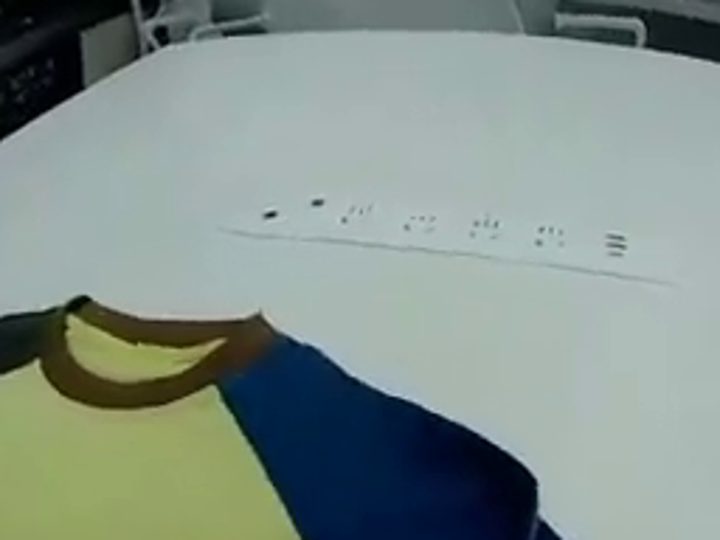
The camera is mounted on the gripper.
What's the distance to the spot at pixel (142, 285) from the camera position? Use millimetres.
352 millimetres
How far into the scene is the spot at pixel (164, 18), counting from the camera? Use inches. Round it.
87 inches
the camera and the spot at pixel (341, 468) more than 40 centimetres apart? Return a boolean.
false
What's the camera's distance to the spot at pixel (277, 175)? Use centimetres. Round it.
46 centimetres
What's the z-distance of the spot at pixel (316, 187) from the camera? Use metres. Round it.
0.44 metres
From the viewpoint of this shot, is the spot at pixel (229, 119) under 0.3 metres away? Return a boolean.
false
